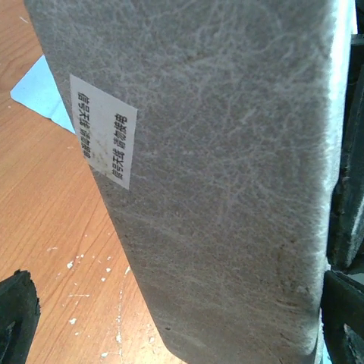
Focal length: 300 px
the pale blue cloth @ column 46, row 92 horizontal offset from tool tip - 178 millimetres to the left
distance, fingertips to the white label @ column 104, row 132 - 55 millimetres
the pale blue cloth @ column 46, row 92 depth estimate - 404 millimetres
